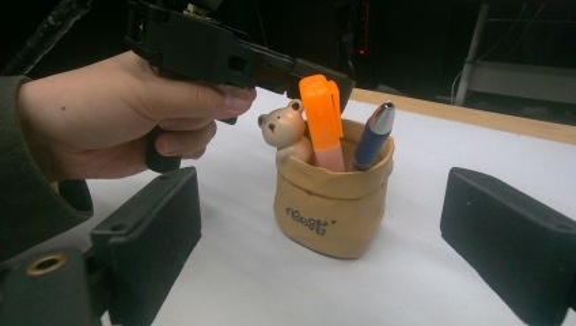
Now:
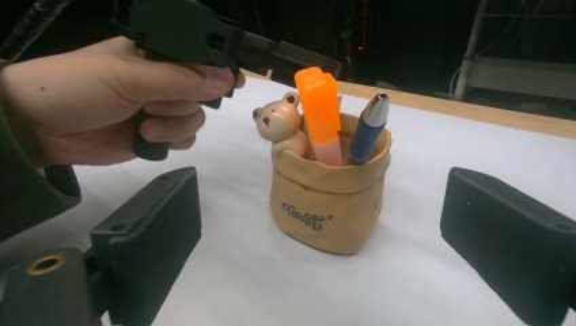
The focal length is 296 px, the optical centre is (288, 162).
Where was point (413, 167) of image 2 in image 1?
[415, 172]
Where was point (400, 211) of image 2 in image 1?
[402, 215]
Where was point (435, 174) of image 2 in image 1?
[436, 179]
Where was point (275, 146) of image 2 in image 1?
[279, 151]
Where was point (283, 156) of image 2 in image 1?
[288, 162]
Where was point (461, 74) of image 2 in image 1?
[462, 78]
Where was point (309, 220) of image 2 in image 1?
[312, 225]
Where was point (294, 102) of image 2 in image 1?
[298, 109]
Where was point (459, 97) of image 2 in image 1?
[461, 101]
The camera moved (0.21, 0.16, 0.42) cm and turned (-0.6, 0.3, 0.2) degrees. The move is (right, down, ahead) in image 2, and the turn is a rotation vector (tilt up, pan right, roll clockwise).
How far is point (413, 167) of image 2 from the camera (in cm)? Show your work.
In image 1: (415, 172)
Lens distortion: small
Corrected for the turn = (415, 172) rotated by (0.6, -0.3, -0.2) degrees = (413, 168)
Shift in y = 168 - 167 = 1 px, too small to triangulate
Depth ≈ 28.7 cm
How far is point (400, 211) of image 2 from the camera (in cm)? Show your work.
In image 1: (402, 215)
Lens distortion: small
Corrected for the turn = (402, 215) rotated by (0.6, -0.3, -0.2) degrees = (400, 211)
Shift in x = 400 - 400 = 0 px, too small to triangulate
Depth ≈ 24.0 cm
